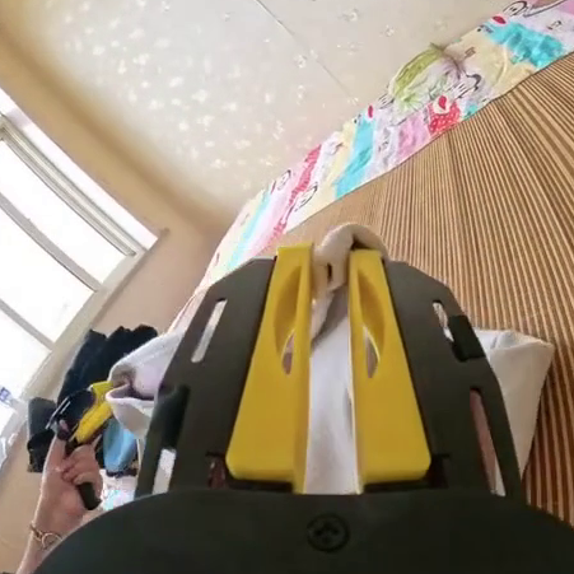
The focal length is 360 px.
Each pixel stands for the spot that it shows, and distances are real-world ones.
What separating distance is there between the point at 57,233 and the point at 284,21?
1796mm

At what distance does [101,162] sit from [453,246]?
230.8 centimetres

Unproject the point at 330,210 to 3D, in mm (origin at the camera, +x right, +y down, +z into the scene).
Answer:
(127, -227, 1043)

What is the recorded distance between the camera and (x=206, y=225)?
7.901 ft

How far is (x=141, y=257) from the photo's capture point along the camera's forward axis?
6.909ft

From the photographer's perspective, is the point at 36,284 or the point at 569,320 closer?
the point at 569,320

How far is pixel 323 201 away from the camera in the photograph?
1137 millimetres

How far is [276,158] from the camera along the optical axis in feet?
6.27

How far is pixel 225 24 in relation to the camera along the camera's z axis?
1438 millimetres

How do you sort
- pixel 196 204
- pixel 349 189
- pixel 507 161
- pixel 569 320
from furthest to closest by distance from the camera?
1. pixel 196 204
2. pixel 349 189
3. pixel 507 161
4. pixel 569 320

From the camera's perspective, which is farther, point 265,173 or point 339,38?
point 265,173

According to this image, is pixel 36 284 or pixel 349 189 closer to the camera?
pixel 349 189

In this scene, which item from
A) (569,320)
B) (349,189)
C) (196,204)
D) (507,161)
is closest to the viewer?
(569,320)

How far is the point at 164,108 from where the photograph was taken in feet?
6.17

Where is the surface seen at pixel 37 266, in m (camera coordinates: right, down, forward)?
(-1.492, -0.091, 1.861)

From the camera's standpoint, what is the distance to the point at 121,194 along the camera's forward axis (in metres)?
2.13

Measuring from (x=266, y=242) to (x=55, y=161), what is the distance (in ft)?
5.88

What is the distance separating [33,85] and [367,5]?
2275mm

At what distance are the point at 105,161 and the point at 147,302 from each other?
0.99 meters

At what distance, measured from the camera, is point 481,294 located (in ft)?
1.36

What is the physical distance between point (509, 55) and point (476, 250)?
2.450ft

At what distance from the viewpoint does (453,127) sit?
760 mm

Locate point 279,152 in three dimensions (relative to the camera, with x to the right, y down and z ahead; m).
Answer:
(-0.053, -0.737, 1.878)
